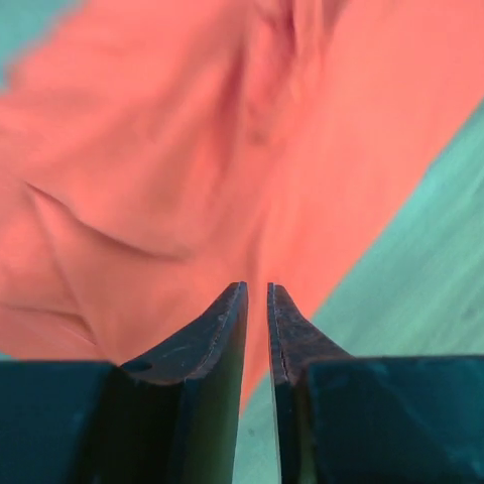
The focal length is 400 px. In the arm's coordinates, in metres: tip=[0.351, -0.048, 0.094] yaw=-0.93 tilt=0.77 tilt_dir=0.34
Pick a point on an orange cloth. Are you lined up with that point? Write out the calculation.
Orange cloth: at (175, 150)
Where the gripper would land, going straight down: (225, 257)
Gap right in the image ~ -0.025 m
Gap up in the image ~ 0.056 m
Image right, in the arm's axes = (cos(yaw), sin(yaw)) = (cos(-0.93), sin(-0.93)) = (0.598, -0.802)
Image up, in the arm's axes = (-sin(yaw), cos(yaw)) = (0.802, 0.598)
Move = gap right * image right + gap up * image up = -0.025 * (0.598, -0.802) + 0.056 * (0.802, 0.598) = (0.030, 0.054) m
New position = tip + move = (0.351, -0.048) + (0.030, 0.054) = (0.381, 0.006) m
Distance to move = sqrt(0.030**2 + 0.054**2) = 0.062 m
Lined up (within 0.02 m)? 0.062 >= 0.02, so no
